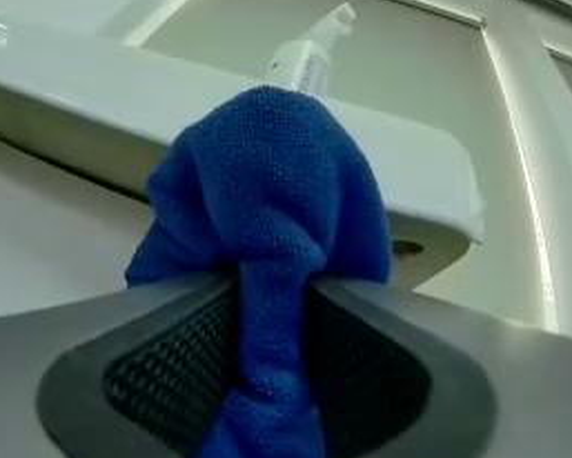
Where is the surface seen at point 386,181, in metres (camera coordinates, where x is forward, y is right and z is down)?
(0.116, 0.035, -0.016)

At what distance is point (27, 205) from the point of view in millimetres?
129

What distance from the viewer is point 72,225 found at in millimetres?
131

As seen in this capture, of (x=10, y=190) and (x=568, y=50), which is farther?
(x=568, y=50)

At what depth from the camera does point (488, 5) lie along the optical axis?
151.7 centimetres

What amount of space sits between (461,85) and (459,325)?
1.540 metres

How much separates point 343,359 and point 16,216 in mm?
139

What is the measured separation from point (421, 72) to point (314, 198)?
1451 mm

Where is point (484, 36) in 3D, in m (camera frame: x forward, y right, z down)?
(1.545, 1.169, -1.010)

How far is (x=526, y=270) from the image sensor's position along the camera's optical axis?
0.971 meters

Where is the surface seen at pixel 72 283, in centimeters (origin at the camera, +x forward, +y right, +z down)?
(12.3, -8.2, 2.6)

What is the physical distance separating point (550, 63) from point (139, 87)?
195.1 cm

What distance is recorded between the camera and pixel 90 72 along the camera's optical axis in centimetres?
11.4

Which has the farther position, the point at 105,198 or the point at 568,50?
the point at 568,50

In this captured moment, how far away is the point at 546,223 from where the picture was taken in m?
1.027

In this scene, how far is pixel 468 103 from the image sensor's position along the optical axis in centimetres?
124.2

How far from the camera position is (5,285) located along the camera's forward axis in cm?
11.6

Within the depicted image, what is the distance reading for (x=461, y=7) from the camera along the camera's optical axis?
5.102 ft

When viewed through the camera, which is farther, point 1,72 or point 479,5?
point 479,5

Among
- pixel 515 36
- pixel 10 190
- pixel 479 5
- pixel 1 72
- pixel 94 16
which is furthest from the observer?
pixel 479 5

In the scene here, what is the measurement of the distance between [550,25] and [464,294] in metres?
1.886

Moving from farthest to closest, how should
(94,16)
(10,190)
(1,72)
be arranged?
1. (94,16)
2. (10,190)
3. (1,72)

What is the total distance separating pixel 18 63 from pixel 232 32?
1.276 meters
